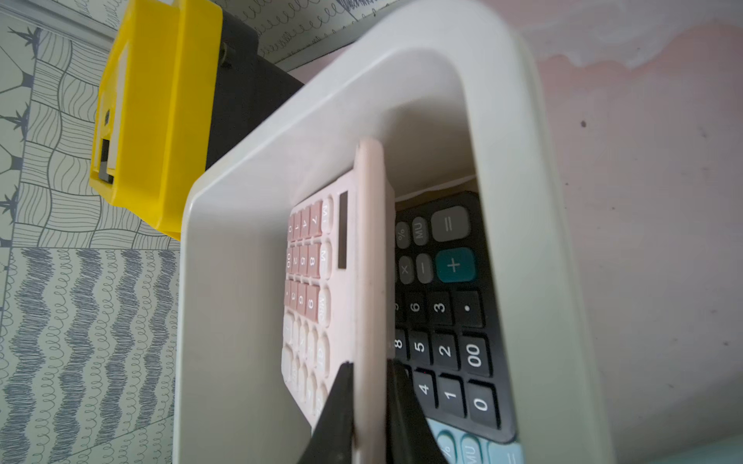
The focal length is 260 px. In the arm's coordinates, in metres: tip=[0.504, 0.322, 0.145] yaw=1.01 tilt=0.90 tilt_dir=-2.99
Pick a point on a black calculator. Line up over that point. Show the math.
Black calculator: pixel (442, 321)
Where the gripper would land: (447, 340)
Offset right in the image ≈ -0.002 m
Offset up in the image ≈ 0.009 m
Image right, in the arm's axes = (cos(yaw), sin(yaw)) = (cos(1.01), sin(1.01)) = (0.532, 0.847)
Image up, in the arm's axes = (-sin(yaw), cos(yaw)) = (-0.847, 0.532)
Move = offset right × image right + offset up × image up = -0.002 × (0.532, 0.847) + 0.009 × (-0.847, 0.532) = (-0.009, 0.003) m
Target = tip + move = (0.504, 0.322) + (-0.009, 0.003) = (0.495, 0.325) m
Distance to move = √((-0.009)² + 0.003²) = 0.009 m
Lined up before the move (within 0.02 m)? 0.009 < 0.02, so yes
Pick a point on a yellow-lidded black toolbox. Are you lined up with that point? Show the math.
Yellow-lidded black toolbox: pixel (161, 120)
Where the gripper would land: (447, 340)
Offset right in the image ≈ -0.164 m
Offset up in the image ≈ 0.135 m
Image right, in the arm's axes = (cos(yaw), sin(yaw)) = (cos(1.01), sin(1.01)) = (0.532, 0.847)
Image up, in the arm's axes = (-sin(yaw), cos(yaw)) = (-0.847, 0.532)
Move = offset right × image right + offset up × image up = -0.164 × (0.532, 0.847) + 0.135 × (-0.847, 0.532) = (-0.202, -0.067) m
Target = tip + move = (0.504, 0.322) + (-0.202, -0.067) = (0.302, 0.255) m
Distance to move = √((-0.202)² + (-0.067)²) = 0.213 m
Lined up (within 0.02 m)? 0.213 ≥ 0.02, so no
